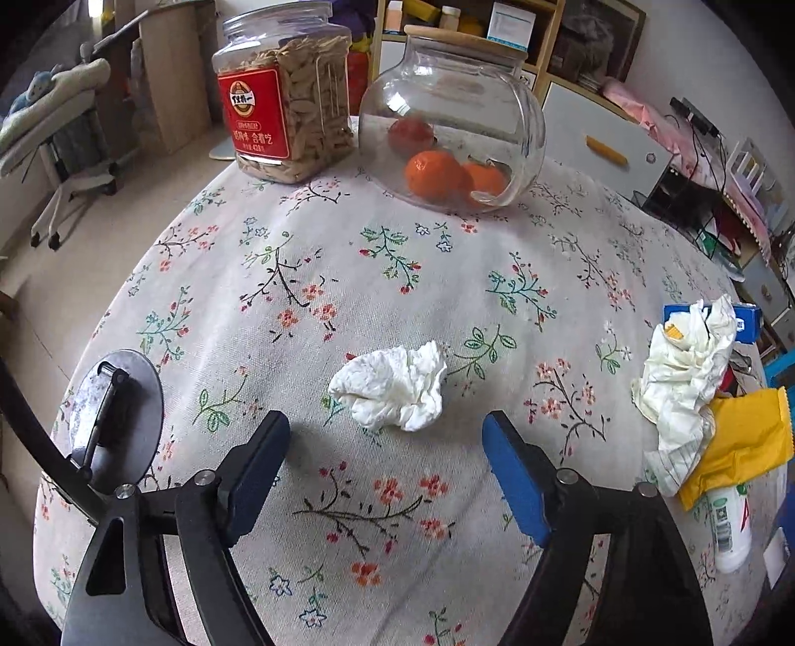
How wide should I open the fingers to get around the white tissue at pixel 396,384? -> 3.6 cm
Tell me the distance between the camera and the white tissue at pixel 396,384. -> 10.5 cm
